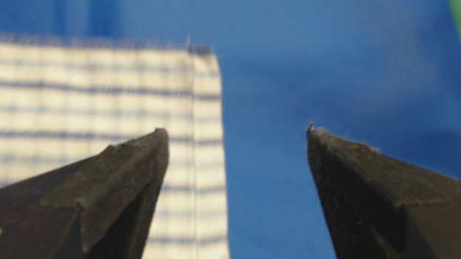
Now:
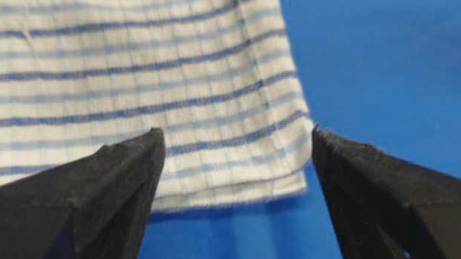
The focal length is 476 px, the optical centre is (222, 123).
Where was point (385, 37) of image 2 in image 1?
[253, 107]
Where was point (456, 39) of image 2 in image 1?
[322, 114]
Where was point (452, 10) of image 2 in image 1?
[323, 81]
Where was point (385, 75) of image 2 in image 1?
[247, 149]
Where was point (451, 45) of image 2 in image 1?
[316, 121]
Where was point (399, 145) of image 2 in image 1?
[250, 226]
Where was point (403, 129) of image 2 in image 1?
[257, 209]
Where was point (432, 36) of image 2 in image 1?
[300, 109]
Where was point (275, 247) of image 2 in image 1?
out of view
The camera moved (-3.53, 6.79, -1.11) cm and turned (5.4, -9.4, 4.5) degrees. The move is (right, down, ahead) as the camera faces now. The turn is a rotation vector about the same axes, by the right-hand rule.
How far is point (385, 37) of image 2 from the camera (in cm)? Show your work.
Same point in image 1: (253, 107)
Lens distortion: small
Without the rotation = (253, 107) rotated by (-5.4, 9.4, -4.5) degrees = (333, 147)
Disparity in y = 147 − 37 = 110 px
Pixels from centre = 147 − 123 = 24 px
Depth = (focal length × move down − pixels from centre × move ahead) ÷ disparity = (476 × 6.79 − 24 × (-1.11)) ÷ 110 = (3232.04 − (-26.64)) ÷ 110 = 3258.68 ÷ 110 = 29.6 cm
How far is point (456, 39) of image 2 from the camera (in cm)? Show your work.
Same point in image 1: (322, 114)
Lens distortion: small
Without the rotation = (322, 114) rotated by (-5.4, 9.4, -4.5) degrees = (408, 148)
Disparity in y = 148 − 39 = 109 px
Pixels from centre = 148 − 123 = 25 px
Depth = (focal length × move down − pixels from centre × move ahead) ÷ disparity = (476 × 6.79 − 25 × (-1.11)) ÷ 109 = (3232.04 − (-27.75)) ÷ 109 = 3259.79 ÷ 109 = 29.9 cm
